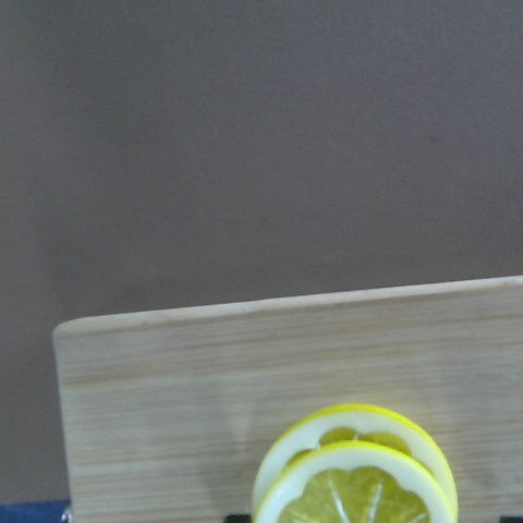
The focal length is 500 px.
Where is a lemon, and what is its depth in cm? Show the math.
Position in the image: (348, 482)
Edges: (275, 482), (436, 482)
Apparent span = 436 - 275 = 161 px
Physical span: about 4.1 cm
Depth = focal length * physical span / apparent span = 500 * 4.1 / 161 = 12.7 cm
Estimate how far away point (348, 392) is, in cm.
15.6
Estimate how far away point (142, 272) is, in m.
0.176
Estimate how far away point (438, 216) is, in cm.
17.0
